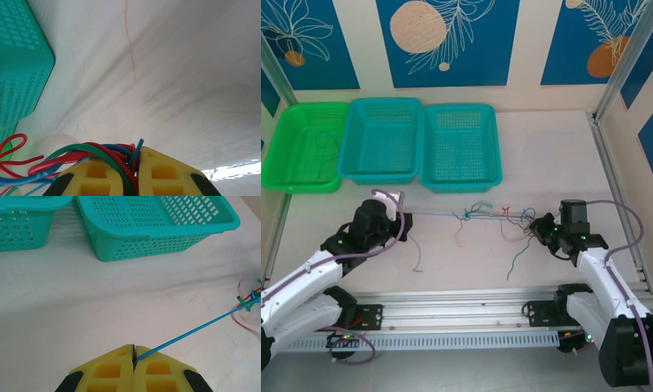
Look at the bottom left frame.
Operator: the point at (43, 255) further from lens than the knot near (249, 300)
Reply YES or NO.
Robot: NO
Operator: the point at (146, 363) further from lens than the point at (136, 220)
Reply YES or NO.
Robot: NO
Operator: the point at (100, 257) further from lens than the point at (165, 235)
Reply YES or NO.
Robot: YES
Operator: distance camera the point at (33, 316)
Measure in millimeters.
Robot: Around 200 millimeters.
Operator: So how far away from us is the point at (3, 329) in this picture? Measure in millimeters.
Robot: It's roughly 184 millimeters from the lens.
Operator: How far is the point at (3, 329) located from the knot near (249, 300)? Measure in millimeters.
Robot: 441 millimeters or so.
